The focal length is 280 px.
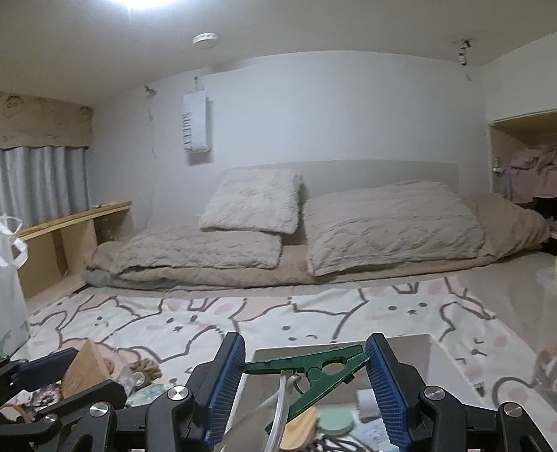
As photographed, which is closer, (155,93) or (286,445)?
(286,445)

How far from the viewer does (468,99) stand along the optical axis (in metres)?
1.125

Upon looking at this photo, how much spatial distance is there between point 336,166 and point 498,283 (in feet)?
2.811

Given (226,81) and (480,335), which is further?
(226,81)

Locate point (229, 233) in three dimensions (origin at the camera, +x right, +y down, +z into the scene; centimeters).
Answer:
(-18.3, 2.5, 105.5)

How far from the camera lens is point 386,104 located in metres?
1.191

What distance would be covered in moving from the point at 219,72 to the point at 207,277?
0.995 m

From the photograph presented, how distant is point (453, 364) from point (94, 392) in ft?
1.148

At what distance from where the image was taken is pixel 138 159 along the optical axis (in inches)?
53.16

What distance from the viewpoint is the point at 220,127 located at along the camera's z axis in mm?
1284

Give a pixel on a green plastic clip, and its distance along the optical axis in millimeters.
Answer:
(317,376), 96 millimeters

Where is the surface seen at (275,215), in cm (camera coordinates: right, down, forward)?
(-1.1, -4.0, 106.2)

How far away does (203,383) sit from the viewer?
0.077m

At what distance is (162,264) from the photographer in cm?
94.2

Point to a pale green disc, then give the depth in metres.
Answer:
(334, 420), 0.312 metres

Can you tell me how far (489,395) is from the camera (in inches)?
11.21

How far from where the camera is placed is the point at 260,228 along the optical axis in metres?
1.058

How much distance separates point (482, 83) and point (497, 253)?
0.994 meters
